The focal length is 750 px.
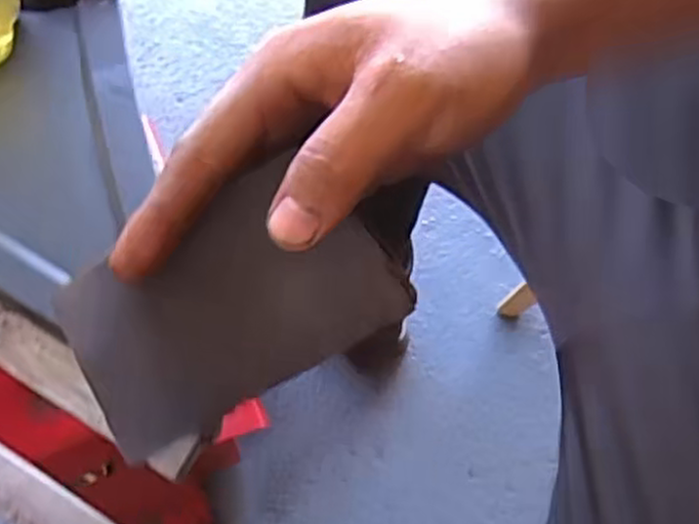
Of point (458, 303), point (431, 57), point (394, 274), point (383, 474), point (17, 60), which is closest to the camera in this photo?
point (431, 57)

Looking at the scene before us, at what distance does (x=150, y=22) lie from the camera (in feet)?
3.895

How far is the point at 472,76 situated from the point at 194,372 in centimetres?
13.7

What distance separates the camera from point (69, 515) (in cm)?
28.4

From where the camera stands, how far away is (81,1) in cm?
37.2

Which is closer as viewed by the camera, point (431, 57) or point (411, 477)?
point (431, 57)

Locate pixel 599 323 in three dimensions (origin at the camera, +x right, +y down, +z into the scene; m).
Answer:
(0.151, 0.037, 0.452)

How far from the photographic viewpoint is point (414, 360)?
3.195 feet

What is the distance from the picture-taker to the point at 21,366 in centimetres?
30.5

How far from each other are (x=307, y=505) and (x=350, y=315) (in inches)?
27.03

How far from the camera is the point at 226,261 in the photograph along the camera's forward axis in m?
0.265

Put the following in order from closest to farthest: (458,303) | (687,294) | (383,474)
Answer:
(687,294)
(383,474)
(458,303)

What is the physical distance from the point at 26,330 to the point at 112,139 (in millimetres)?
100

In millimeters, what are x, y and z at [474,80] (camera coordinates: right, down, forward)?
(40, -58, 242)

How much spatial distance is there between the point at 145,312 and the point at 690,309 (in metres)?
0.305

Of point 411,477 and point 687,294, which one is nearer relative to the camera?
point 687,294

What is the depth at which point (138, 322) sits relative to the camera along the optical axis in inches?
10.36

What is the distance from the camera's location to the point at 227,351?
26.5 cm

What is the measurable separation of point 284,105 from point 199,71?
950 millimetres

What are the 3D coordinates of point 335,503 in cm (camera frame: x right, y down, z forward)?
(-1.7, 28.9, 89.8)

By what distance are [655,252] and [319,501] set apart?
1.907 feet

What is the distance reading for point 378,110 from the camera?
9.05 inches

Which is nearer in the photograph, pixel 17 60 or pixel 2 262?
pixel 2 262
